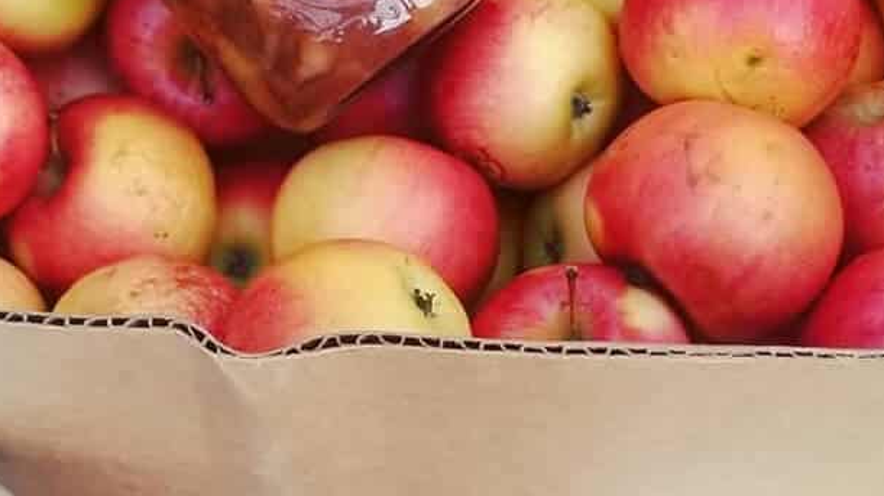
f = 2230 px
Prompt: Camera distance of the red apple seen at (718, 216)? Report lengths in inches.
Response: 22.5 inches or so.

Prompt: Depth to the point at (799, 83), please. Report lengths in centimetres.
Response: Its depth is about 60.2 centimetres.

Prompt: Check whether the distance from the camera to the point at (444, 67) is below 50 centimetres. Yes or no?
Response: no

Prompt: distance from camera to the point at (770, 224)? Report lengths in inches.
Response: 22.5 inches, roughly.

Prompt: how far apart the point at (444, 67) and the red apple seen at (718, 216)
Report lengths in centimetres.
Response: Roughly 10.4 centimetres.

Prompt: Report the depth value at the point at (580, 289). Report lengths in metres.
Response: That's 0.579 metres.

